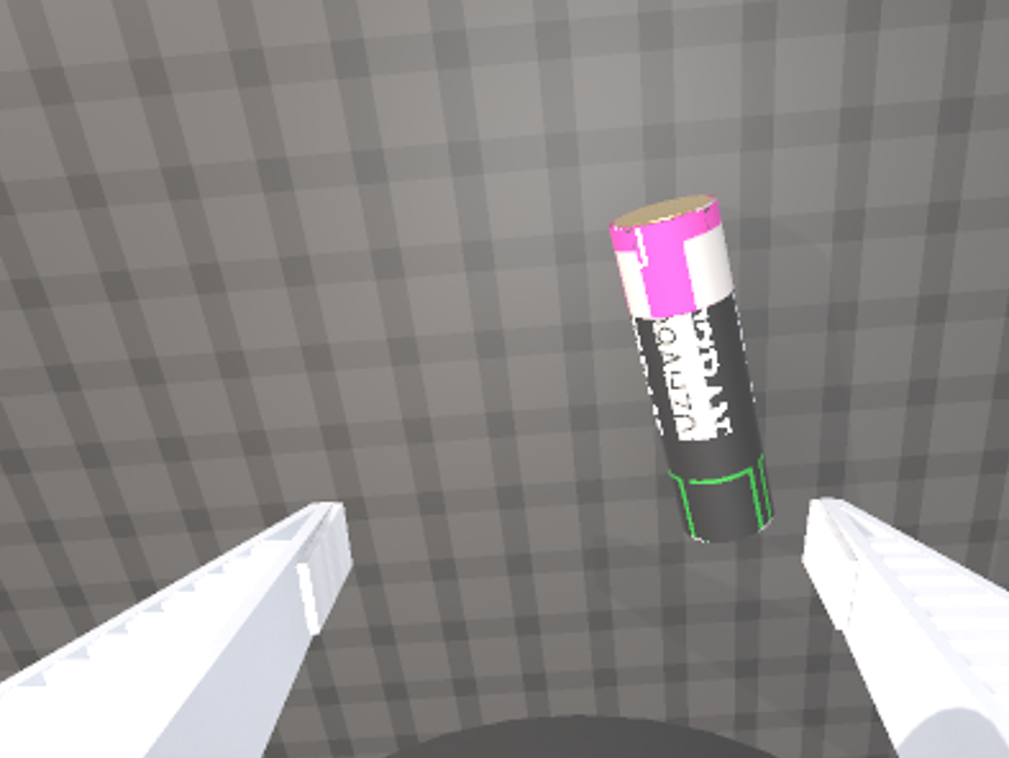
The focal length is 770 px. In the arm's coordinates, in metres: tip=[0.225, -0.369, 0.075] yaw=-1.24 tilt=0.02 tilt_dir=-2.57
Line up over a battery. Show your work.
Battery: at (695, 364)
Spot straight below the gripper: (575, 453)
Offset right in the picture ≈ 0.023 m
Offset up in the picture ≈ 0.028 m
Picture right, in the arm's axes = (cos(yaw), sin(yaw)) = (cos(-1.24), sin(-1.24)) = (0.325, -0.946)
Picture up, in the arm's axes = (-sin(yaw), cos(yaw)) = (0.946, 0.325)
Move = offset right × picture right + offset up × picture up = 0.023 × (0.325, -0.946) + 0.028 × (0.946, 0.325) = (0.034, -0.013) m
New position = tip + move = (0.225, -0.369) + (0.034, -0.013) = (0.259, -0.382) m
Distance to move = √(0.034² + (-0.013)²) = 0.036 m
Lined up before the move (within 0.02 m)? 0.036 ≥ 0.02, so no
